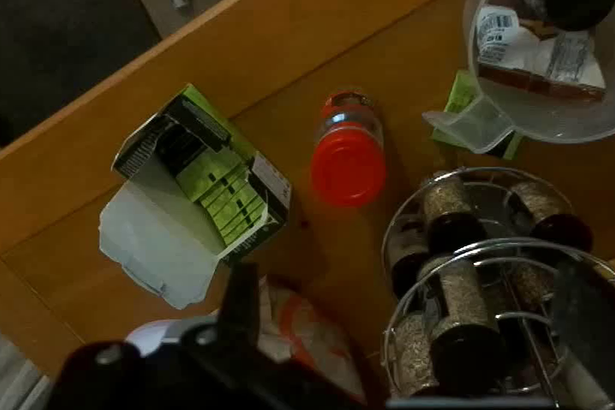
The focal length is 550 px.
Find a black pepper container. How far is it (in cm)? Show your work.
Location: (469, 359)
Edges: (428, 335), (496, 322)
Span in the image = sqrt((496 - 428)^2 + (335 - 322)^2) = 69 px
Real span ≈ 4.0 cm
Depth = focal length * real span / span in the image = 550 * 4.0 / 69 = 31.9 cm
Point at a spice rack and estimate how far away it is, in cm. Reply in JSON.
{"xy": [509, 251], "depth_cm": 41.2}
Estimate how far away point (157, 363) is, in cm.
11.4
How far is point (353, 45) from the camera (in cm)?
46.7
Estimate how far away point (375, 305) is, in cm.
59.5
